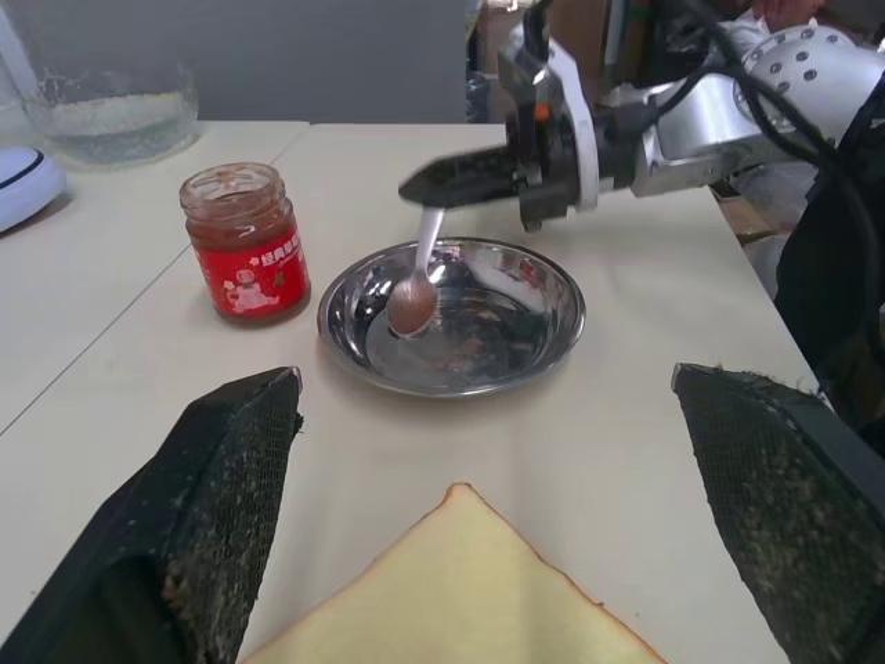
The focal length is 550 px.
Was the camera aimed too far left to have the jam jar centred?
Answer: No.
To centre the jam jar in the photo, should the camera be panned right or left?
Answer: Left.
